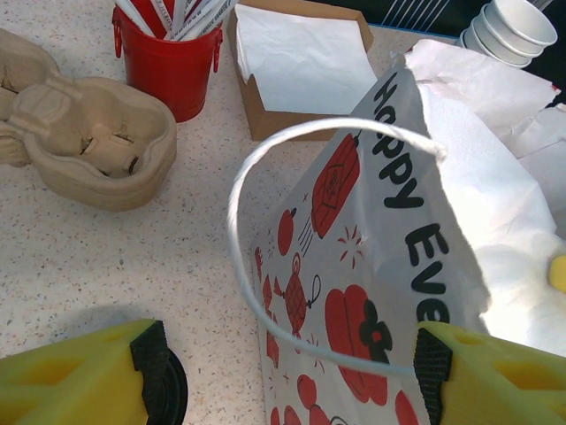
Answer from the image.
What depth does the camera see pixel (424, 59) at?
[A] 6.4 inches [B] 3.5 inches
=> [A]
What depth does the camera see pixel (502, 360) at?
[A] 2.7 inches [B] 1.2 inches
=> [A]
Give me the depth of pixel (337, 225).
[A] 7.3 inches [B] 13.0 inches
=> [A]
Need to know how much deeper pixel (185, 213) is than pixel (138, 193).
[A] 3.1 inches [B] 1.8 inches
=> [A]
